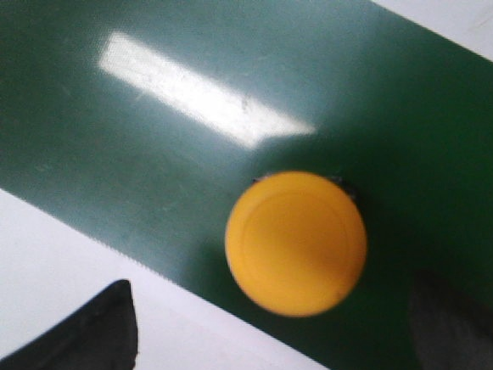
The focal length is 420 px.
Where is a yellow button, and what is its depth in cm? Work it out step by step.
Position in the image: (297, 245)
Edge pixels: (296, 171), (296, 316)
Size in pixels = 316 - 171 = 145 px
Physical size ≈ 4.2 cm
Depth = focal length * physical size / size in pixels = 420 * 4.2 / 145 = 12.2 cm
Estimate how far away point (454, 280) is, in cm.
18.1
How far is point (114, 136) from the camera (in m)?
0.19
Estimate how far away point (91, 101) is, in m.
0.19
